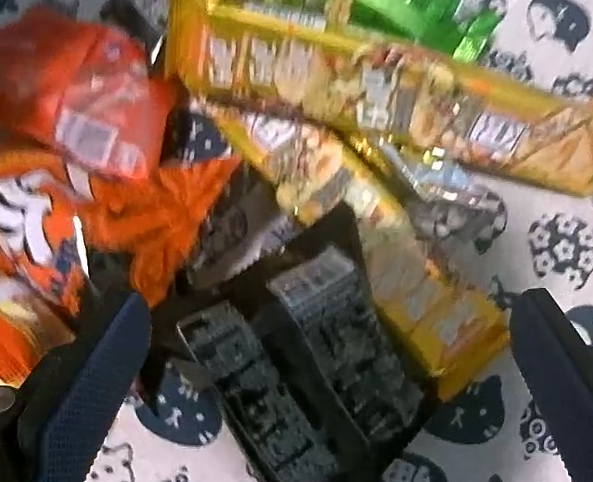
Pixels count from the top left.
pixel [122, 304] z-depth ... 11 centimetres
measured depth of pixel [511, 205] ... 24 centimetres
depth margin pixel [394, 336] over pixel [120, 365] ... 10 centimetres
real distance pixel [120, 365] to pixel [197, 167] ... 11 centimetres
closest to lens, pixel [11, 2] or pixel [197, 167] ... pixel [197, 167]
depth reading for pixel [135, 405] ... 22 centimetres
